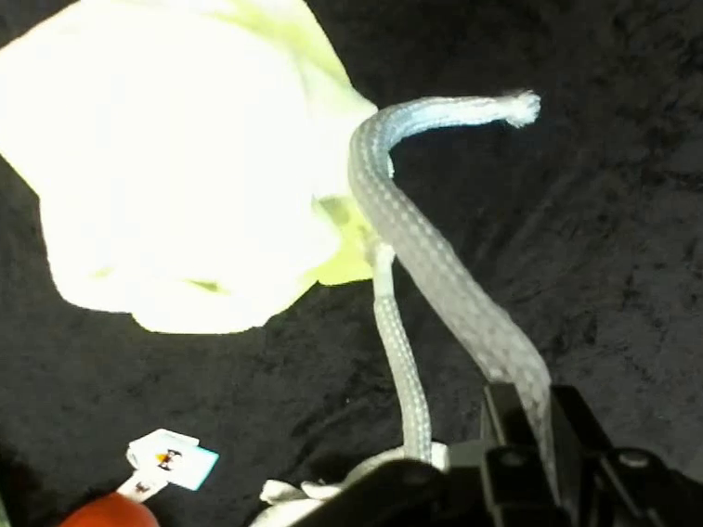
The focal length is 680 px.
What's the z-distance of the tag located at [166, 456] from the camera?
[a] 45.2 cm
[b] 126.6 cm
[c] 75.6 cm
[a] 45.2 cm
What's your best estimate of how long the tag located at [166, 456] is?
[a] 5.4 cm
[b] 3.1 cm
[a] 5.4 cm
